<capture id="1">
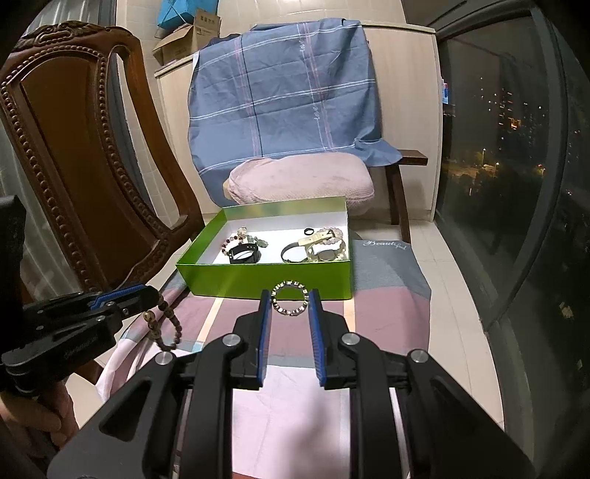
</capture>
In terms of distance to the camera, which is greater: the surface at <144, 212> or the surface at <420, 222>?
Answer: the surface at <420, 222>
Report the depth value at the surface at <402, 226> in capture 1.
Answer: around 93.9 centimeters
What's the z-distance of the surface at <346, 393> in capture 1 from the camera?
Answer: around 20.0 centimeters
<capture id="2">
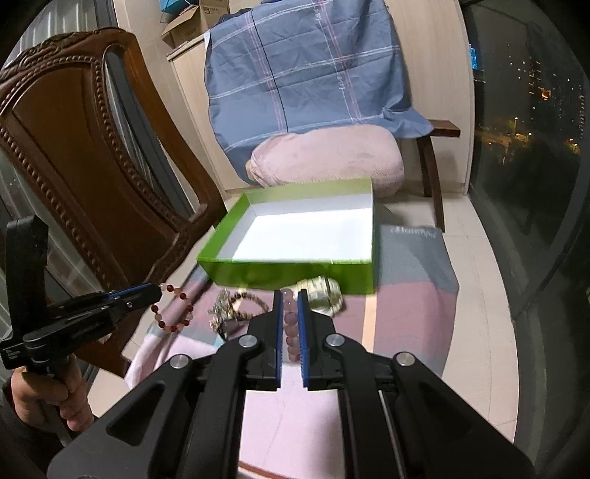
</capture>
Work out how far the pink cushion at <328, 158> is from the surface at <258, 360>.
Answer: around 47.9 centimeters
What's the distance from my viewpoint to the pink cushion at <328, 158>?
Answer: around 48.4 centimeters
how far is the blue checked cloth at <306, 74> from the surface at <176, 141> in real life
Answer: around 75.6 centimeters
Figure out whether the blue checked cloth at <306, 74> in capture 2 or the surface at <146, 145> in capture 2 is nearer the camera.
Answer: the blue checked cloth at <306, 74> in capture 2
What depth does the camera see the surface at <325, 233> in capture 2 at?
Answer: around 41.6 centimeters
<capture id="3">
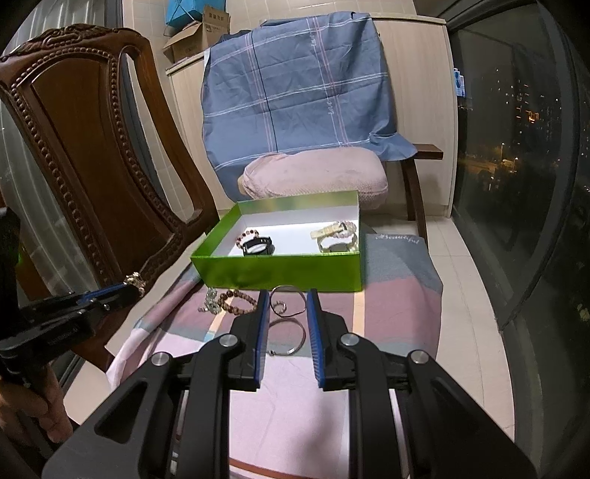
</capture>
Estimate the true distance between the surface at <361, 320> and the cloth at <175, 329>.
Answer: around 28.8 centimeters
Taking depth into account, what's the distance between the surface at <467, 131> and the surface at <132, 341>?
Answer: around 141.1 centimeters
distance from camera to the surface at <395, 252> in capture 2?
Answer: around 32.6 centimeters
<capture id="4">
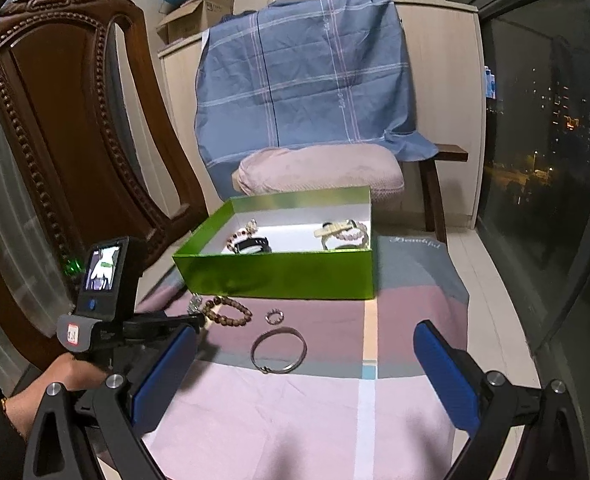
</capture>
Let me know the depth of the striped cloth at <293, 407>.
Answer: around 20.3 centimeters
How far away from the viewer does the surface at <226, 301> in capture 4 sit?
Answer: around 34.5 centimeters
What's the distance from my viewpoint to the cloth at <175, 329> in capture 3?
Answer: around 31.9 centimeters
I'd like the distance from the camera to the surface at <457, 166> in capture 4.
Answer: around 98.9 centimeters
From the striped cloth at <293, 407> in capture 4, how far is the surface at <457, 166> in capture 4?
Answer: around 118.3 centimeters
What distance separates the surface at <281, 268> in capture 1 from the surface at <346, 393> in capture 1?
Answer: around 17.6 centimeters
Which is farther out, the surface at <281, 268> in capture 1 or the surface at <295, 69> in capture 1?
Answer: the surface at <295, 69> in capture 1
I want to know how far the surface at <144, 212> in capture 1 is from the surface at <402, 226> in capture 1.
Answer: around 96.8 centimeters
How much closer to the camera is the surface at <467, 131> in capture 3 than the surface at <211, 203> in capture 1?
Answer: 60.9 centimeters
